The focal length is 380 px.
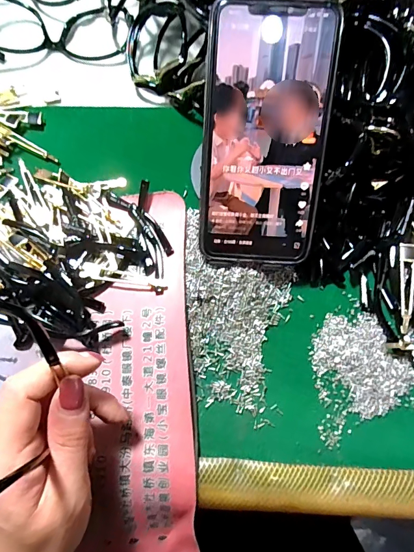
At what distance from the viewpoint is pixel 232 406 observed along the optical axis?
0.869ft

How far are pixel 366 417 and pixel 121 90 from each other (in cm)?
33.4

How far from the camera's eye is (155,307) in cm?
28.0

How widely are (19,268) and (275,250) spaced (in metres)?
0.191

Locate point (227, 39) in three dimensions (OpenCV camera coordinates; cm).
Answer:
(1.2, -14.2, 23.8)

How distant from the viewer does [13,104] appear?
0.343m

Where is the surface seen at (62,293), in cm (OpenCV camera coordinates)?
(-10.7, 1.3, 27.8)

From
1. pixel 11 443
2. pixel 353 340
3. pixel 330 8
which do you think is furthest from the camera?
pixel 353 340

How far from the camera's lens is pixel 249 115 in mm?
249

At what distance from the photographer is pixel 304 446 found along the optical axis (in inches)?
10.13

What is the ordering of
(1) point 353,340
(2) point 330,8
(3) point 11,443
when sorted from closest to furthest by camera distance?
1. (3) point 11,443
2. (2) point 330,8
3. (1) point 353,340

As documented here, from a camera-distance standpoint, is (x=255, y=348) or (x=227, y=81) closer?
(x=227, y=81)

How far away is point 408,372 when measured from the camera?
0.269 metres

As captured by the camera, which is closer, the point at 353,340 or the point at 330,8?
the point at 330,8

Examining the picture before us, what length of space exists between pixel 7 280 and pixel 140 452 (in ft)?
0.528

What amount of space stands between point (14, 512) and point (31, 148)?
0.270 m

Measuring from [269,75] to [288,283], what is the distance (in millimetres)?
140

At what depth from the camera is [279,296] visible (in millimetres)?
287

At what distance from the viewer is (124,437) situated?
25.5 cm

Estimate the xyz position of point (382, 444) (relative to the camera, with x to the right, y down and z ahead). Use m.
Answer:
(0.120, 0.115, 0.259)

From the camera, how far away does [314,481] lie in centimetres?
25.0

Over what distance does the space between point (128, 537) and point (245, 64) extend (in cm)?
33.0

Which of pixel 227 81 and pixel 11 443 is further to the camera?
pixel 227 81
